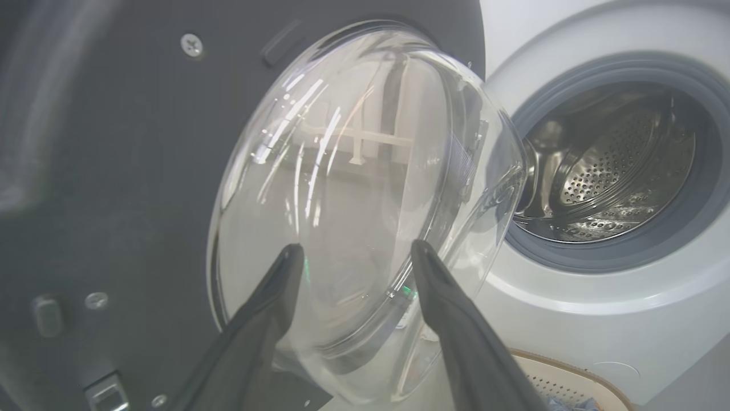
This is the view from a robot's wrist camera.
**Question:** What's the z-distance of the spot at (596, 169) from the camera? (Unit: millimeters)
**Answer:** 405 mm

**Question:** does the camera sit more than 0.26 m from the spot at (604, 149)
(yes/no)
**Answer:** yes

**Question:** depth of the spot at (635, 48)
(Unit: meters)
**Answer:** 0.314 m

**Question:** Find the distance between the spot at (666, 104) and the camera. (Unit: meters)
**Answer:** 0.330 m

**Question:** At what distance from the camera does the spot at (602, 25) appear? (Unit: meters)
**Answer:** 0.313 m

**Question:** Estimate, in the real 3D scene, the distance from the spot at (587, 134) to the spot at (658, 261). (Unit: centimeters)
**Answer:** 23.3 cm

